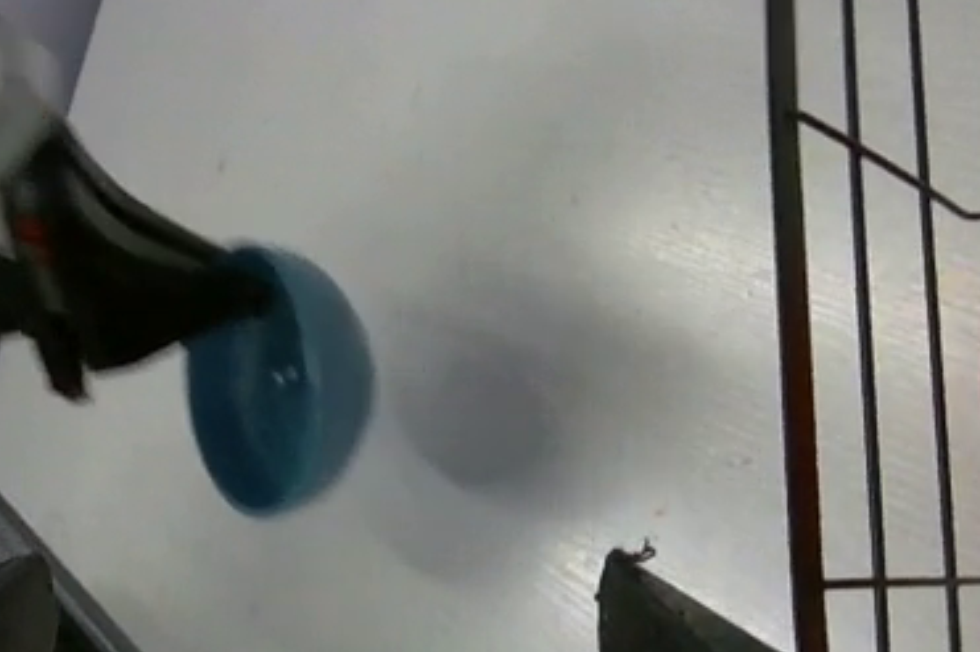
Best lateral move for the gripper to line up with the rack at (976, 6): right.
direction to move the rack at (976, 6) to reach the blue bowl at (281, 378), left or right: left
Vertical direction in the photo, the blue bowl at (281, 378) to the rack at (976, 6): up.
